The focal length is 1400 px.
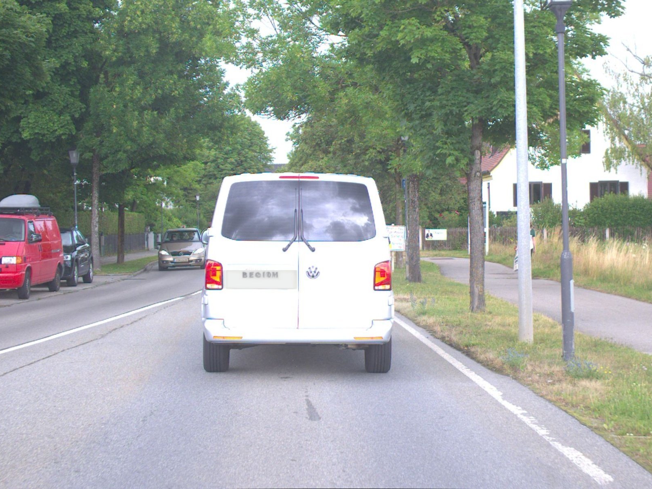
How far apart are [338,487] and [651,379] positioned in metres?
5.71

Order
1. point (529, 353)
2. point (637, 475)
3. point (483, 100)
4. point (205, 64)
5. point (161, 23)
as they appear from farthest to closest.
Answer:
point (205, 64)
point (161, 23)
point (483, 100)
point (529, 353)
point (637, 475)

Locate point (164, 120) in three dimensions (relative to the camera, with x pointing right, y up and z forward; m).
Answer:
(-5.22, 4.00, 45.25)

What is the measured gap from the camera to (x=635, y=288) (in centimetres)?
3089

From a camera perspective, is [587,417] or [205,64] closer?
[587,417]

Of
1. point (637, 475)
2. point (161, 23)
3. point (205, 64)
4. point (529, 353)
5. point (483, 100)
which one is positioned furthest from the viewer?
point (205, 64)

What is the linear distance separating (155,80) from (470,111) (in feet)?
86.0

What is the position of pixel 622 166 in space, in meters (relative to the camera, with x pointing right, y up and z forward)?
(14.67, 3.83, 68.83)

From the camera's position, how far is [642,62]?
65.6 meters

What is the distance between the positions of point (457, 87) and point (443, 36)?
1345 millimetres

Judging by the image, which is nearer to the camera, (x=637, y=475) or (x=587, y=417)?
(x=637, y=475)

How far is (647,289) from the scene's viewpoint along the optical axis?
98.5 feet

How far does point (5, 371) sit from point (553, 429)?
6349 millimetres

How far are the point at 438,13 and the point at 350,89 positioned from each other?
1349 centimetres

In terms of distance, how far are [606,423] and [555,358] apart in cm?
409

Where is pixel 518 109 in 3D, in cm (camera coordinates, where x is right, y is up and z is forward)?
(282, 196, 2040)

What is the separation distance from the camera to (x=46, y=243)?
31657 mm

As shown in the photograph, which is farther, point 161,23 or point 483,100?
point 161,23

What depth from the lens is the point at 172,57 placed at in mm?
45800

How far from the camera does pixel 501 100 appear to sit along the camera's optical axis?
20592mm

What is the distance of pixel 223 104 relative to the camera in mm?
47092

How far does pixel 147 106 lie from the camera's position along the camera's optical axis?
148 feet

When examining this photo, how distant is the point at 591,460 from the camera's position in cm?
890
